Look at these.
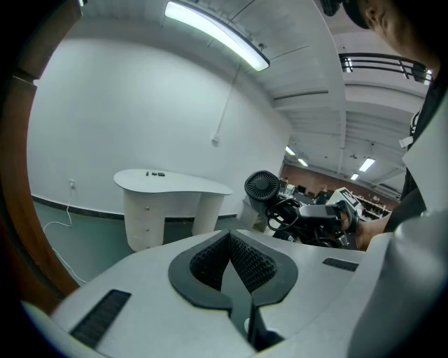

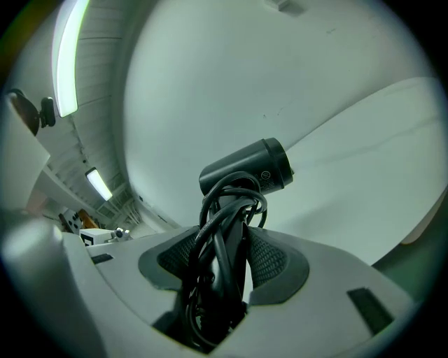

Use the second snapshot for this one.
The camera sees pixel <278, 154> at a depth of 11.7cm.
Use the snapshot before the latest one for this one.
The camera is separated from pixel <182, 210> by 148.3cm.
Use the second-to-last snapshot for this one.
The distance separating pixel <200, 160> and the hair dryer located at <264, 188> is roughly 129.9cm.
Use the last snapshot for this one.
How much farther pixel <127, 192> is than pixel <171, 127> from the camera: 179.9cm.
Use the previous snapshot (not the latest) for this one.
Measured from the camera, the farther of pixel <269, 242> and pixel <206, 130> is pixel <206, 130>.
